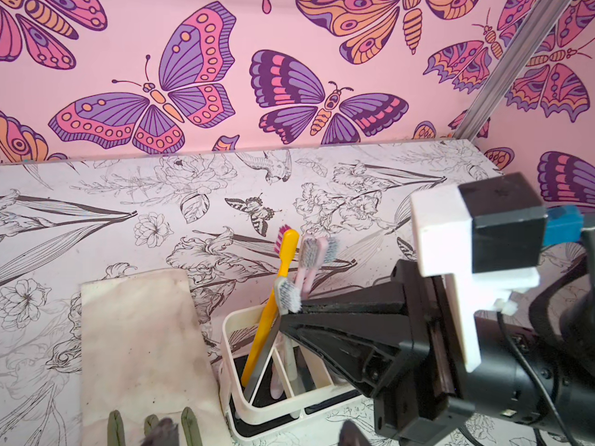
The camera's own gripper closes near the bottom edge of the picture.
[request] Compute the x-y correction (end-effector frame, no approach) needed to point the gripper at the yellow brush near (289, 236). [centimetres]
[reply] 2.2 cm to the right, then 0.4 cm up
